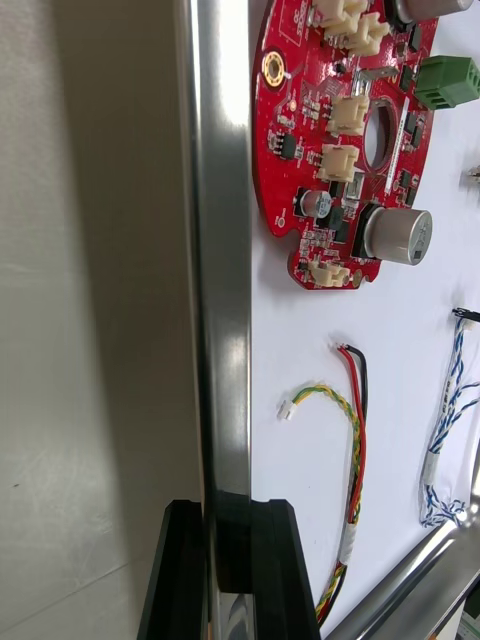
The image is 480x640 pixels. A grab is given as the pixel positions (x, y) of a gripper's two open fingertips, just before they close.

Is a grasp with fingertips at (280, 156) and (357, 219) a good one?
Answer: No

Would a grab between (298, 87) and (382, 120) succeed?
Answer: Yes

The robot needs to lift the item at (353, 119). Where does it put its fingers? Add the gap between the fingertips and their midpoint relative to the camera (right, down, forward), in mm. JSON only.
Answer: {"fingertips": [[312, 122], [364, 150]], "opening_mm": 26, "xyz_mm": [33, -56, 119]}

